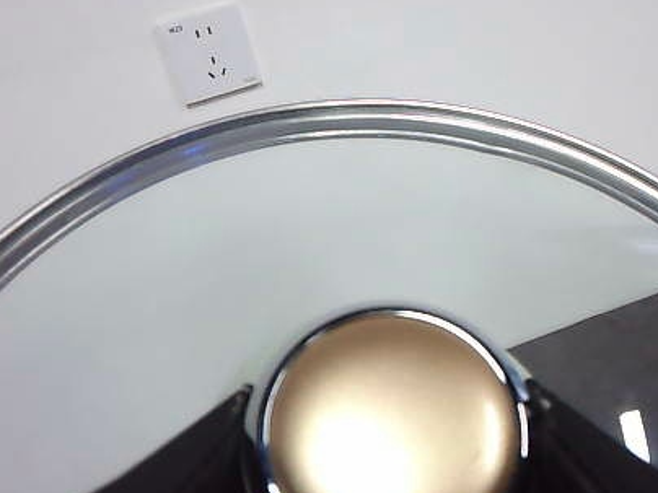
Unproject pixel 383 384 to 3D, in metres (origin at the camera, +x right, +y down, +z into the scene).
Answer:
(0.008, 0.020, 0.106)

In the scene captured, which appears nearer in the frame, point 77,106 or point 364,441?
point 364,441

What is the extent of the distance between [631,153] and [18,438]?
81.2cm

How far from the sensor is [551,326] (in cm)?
81.2

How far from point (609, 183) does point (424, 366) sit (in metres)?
0.117

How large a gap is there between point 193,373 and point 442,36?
18.43 inches

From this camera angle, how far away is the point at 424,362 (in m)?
0.107

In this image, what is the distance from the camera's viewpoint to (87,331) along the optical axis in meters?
0.745

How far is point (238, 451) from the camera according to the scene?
10.9 centimetres

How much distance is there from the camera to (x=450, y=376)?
0.106 m

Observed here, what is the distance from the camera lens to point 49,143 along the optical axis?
29.08 inches

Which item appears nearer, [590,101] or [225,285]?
[225,285]

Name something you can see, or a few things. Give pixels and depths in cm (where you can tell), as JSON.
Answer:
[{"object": "wall socket", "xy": [209, 54], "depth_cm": 70.6}, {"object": "lid", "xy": [346, 191]}]

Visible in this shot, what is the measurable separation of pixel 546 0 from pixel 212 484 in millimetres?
865

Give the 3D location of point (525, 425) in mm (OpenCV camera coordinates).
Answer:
(30, 27, 109)

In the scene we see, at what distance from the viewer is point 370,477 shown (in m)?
0.099

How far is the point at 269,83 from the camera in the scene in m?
0.769

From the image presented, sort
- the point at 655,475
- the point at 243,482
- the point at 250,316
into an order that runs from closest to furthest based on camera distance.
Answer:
1. the point at 655,475
2. the point at 243,482
3. the point at 250,316
